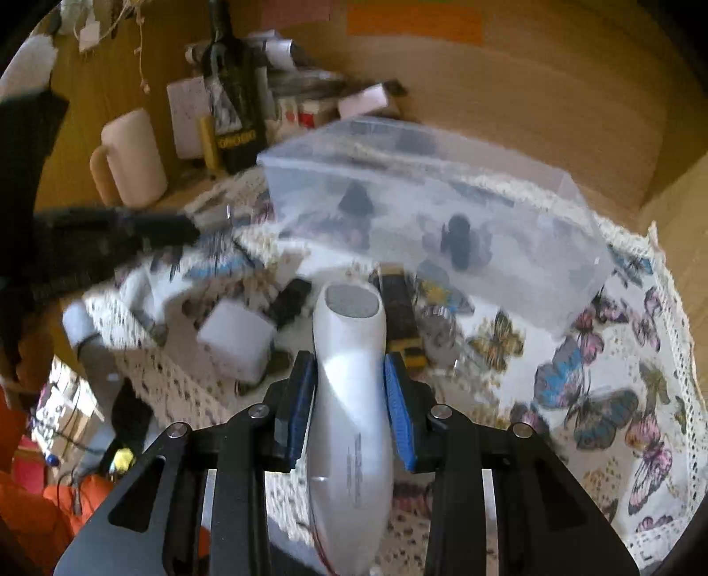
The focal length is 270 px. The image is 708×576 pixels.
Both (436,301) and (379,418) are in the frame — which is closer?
(379,418)

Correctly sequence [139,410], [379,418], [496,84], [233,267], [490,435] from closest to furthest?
[490,435], [379,418], [139,410], [233,267], [496,84]

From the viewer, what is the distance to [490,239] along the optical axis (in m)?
0.14

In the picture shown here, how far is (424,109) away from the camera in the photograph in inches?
13.23

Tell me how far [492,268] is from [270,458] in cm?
16.0

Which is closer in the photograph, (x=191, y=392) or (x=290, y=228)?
(x=191, y=392)

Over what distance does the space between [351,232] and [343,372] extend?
120 mm

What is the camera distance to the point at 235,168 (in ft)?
1.11

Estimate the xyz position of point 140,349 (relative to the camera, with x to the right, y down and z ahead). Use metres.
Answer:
(-0.148, 0.039, 0.152)

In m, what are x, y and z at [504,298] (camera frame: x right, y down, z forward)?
(0.110, 0.003, 0.169)

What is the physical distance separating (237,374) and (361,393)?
0.236 feet

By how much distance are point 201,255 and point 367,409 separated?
0.657ft

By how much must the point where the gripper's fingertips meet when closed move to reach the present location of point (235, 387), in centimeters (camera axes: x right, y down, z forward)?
(-6.4, 1.6, 1.1)

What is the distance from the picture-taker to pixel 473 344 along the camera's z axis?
0.521 feet

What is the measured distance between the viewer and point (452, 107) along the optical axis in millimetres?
314

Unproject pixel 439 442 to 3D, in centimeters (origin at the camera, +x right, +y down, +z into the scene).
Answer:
(2.7, 4.3, 6.8)

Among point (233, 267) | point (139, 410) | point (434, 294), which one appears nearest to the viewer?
point (139, 410)

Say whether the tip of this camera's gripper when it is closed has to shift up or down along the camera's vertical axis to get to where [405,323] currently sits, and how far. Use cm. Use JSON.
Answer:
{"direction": "up", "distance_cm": 1.9}

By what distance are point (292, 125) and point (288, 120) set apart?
0.01m

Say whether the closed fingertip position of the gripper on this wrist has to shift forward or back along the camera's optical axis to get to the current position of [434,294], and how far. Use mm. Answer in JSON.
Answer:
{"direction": "forward", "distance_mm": 56}

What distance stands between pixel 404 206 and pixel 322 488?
0.501 ft

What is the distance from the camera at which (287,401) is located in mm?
84

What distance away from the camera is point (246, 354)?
12.6 centimetres

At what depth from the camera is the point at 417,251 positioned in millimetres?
180

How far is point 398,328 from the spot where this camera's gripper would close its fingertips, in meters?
0.04

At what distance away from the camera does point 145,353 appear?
150mm

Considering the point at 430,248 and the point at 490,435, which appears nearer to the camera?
the point at 490,435
